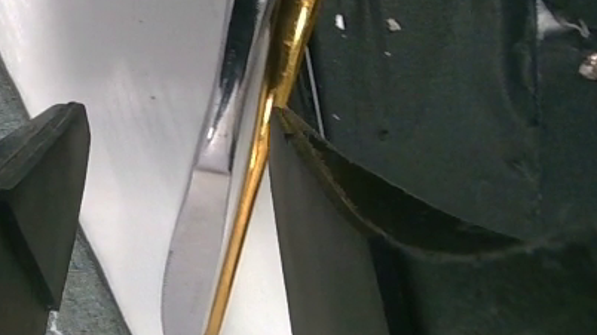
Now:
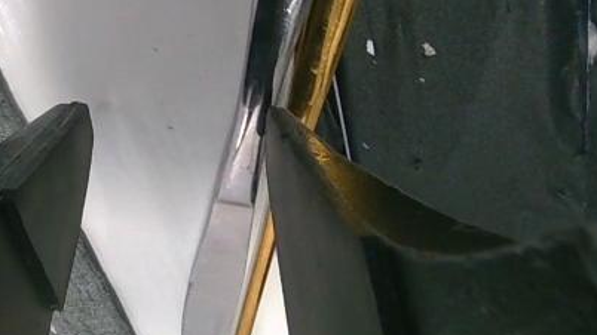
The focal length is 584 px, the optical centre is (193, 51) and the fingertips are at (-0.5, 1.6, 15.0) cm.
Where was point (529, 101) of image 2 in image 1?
[486, 75]
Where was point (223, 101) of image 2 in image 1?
[202, 70]
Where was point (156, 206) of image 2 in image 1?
[138, 174]
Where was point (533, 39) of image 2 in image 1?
[489, 15]
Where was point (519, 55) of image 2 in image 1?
[476, 31]
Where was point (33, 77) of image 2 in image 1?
[24, 47]
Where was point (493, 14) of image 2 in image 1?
out of view
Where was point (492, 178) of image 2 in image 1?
[453, 149]
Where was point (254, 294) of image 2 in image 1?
[231, 261]
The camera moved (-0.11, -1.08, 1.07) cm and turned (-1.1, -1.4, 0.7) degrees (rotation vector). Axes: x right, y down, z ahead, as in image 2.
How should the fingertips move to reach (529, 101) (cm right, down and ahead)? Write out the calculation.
Same point in image 1: (486, 75)
Lens distortion: small
Corrected for the turn = (486, 75) rotated by (1.1, 1.4, -0.7) degrees = (504, 60)
Shift in y = 60 - 101 = -41 px
Pixels from centre = 60 - 51 = 9 px
Depth = (focal length · move down - pixels from centre · move ahead) / shift = (584 · (-1.08) - 9 · 1.07) / (-41) = (-630.72 - 9.63) / (-41) = -640.35 / (-41) = 15.6 cm
Right of the camera = (x - centre x) · depth / focal length = (529 - 193) · 15.6 / 584 = 9.0 cm
Down from the camera = (y - centre y) · depth / focal length = (101 - 51) · 15.6 / 584 = 1.3 cm
From the fingertips = (right, down, depth) - fingertips = (9.0, 1.3, 15.6) - (-0.5, 1.6, 15.0) = (9.5, -0.3, 0.6) cm
If I closed now, would that point be between the fingertips? no
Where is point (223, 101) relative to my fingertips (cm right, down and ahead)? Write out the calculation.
Same point in image 1: (202, 70)
Lens distortion: small
Corrected for the turn = (202, 70) rotated by (1.1, 1.4, -0.7) degrees = (216, 59)
Shift in y = 59 - 101 = -42 px
Pixels from centre = 59 - 51 = 8 px
Depth = (focal length · move down - pixels from centre · move ahead) / shift = (584 · (-1.08) - 8 · 1.07) / (-42) = (-630.72 - 8.56) / (-42) = -639.28 / (-42) = 15.2 cm
Right of the camera = (x - centre x) · depth / focal length = (223 - 193) · 15.2 / 584 = 0.8 cm
Down from the camera = (y - centre y) · depth / focal length = (101 - 51) · 15.2 / 584 = 1.3 cm
From the fingertips = (right, down, depth) - fingertips = (0.8, 1.3, 15.2) - (-0.5, 1.6, 15.0) = (1.3, -0.3, 0.2) cm
If I closed now, would that point be between the fingertips? yes
